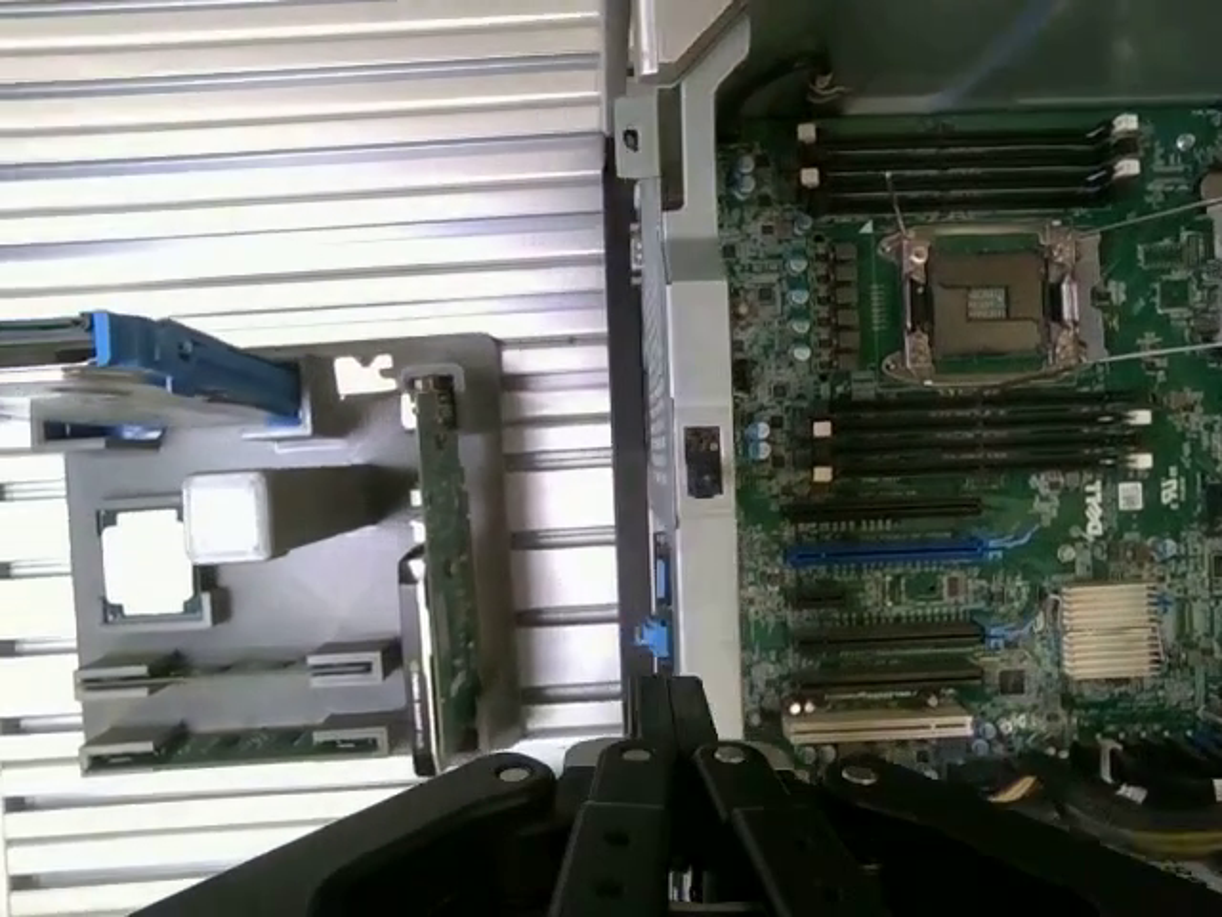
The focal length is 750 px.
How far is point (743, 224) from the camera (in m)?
0.36
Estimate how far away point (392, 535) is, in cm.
37.0
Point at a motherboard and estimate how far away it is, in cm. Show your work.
Pixel: (978, 297)
Edge pixels: (969, 115), (986, 761)
Apparent span = √((986 − 969)² + (761 − 115)²) = 646 px
Real span ≈ 30.6 cm
Depth = focal length × real span ÷ apparent span = 750 × 30.6 ÷ 646 = 35.5 cm
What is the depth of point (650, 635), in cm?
24.2
